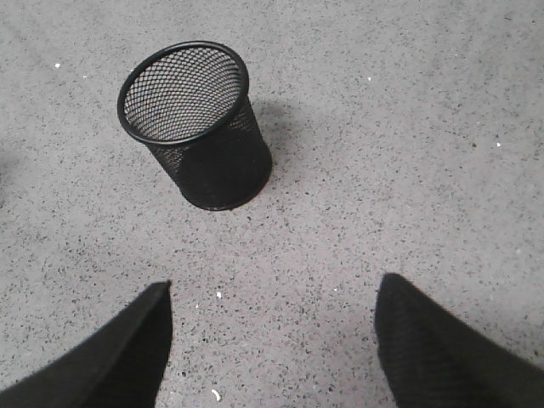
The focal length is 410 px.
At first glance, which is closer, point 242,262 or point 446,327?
point 446,327

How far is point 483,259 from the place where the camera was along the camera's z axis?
0.279 meters

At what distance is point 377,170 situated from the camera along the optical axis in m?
0.328

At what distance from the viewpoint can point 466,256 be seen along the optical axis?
28.2 cm

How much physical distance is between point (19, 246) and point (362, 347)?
11.44 inches

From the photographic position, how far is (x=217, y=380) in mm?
272

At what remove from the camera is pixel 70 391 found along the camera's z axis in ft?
0.218

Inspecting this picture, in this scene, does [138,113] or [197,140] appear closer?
[197,140]

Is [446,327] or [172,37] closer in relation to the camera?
[446,327]

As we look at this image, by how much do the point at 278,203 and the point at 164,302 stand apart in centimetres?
23.0

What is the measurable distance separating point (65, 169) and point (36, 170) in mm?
32

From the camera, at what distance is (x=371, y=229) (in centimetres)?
30.5

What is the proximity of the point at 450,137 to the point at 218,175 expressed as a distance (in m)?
0.186

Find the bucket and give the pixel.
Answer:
[196, 127]

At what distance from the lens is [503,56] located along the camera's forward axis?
361mm

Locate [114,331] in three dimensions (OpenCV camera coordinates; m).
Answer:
(-0.033, 0.028, 0.086)

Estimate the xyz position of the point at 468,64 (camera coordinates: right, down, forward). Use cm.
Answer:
(16.8, -11.4, 36.4)

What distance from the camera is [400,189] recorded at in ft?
1.037
